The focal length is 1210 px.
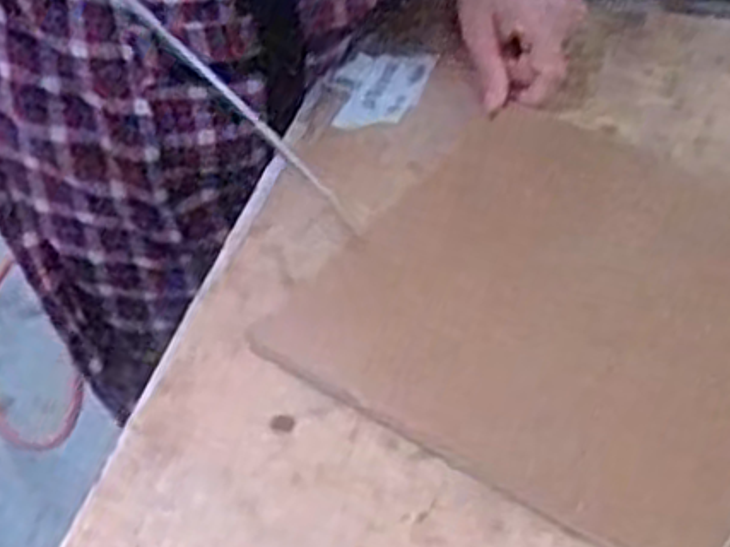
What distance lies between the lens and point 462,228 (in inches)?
25.70

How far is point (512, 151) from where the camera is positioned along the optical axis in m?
0.689

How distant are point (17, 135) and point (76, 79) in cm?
6.0

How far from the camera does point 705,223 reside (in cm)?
62.9

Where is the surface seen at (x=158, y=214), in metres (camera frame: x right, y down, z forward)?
(-0.133, -0.038, 0.788)

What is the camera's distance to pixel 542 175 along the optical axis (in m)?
0.671

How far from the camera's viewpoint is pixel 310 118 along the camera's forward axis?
0.734m

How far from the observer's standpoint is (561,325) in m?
0.585

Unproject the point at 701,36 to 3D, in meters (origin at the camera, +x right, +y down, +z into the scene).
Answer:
(0.208, -0.146, 0.736)

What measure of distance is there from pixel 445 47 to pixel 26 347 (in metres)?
1.051

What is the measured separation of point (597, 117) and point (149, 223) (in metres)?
0.298

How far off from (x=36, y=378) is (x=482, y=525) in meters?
1.235

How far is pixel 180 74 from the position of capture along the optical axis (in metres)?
0.717

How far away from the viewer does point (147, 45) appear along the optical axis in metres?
0.704

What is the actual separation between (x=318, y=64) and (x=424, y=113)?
75 millimetres

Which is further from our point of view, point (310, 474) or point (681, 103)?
point (681, 103)

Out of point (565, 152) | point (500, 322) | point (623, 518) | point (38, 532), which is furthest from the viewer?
point (38, 532)

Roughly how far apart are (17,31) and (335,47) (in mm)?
187

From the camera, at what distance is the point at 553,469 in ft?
1.706

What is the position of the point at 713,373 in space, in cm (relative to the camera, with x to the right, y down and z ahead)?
(16.0, 4.6, 54.6)

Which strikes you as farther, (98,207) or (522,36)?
(98,207)

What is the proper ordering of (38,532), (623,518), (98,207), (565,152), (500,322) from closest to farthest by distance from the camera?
(623,518) < (500,322) < (565,152) < (98,207) < (38,532)
